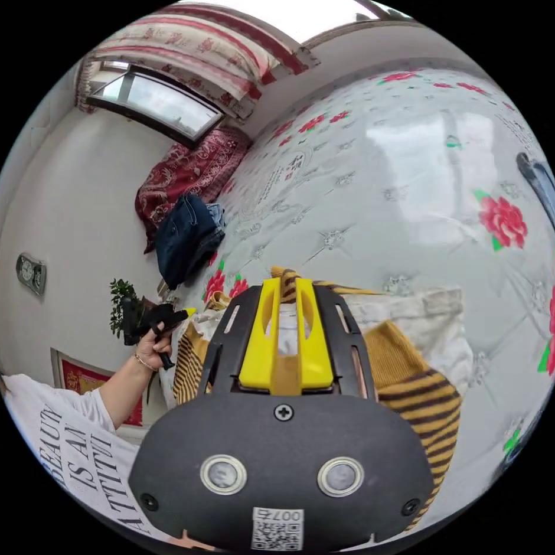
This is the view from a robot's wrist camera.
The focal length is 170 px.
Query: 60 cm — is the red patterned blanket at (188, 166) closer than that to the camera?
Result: no
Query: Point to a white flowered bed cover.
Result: (377, 202)
